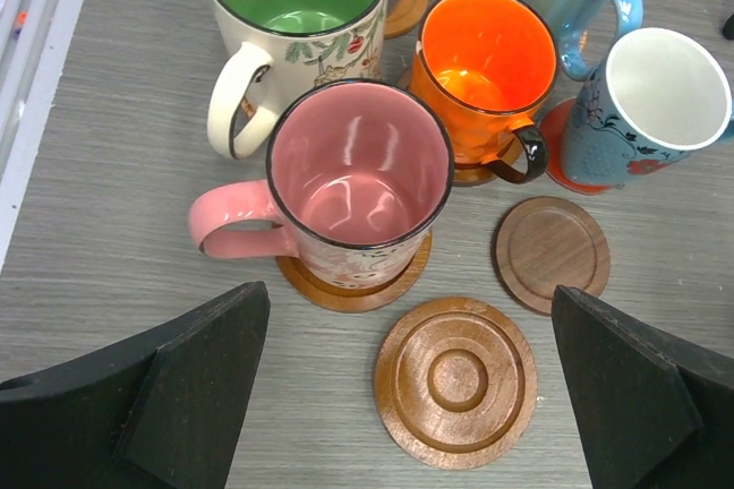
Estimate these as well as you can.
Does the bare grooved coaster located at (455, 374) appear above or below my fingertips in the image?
In the image, the bare grooved coaster located at (455, 374) is below the fingertips.
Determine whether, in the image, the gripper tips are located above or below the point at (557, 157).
In the image, the gripper tips are below the point at (557, 157).
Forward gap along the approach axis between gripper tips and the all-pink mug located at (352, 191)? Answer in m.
0.149 m in the pointing direction.
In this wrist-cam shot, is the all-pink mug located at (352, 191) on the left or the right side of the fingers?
left
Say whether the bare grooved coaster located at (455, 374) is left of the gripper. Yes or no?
No
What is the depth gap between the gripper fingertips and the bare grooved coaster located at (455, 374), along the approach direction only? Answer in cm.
Something like 5.5 cm.
